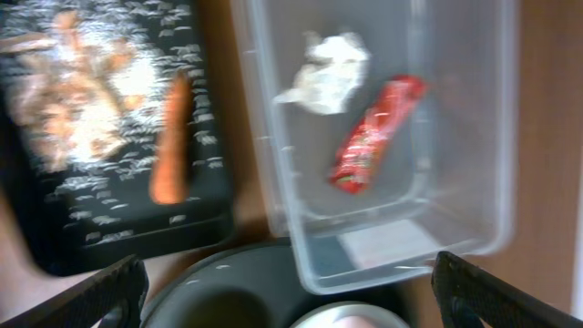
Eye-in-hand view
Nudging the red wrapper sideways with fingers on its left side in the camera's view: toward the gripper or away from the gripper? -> away from the gripper
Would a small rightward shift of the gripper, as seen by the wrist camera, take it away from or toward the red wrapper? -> toward
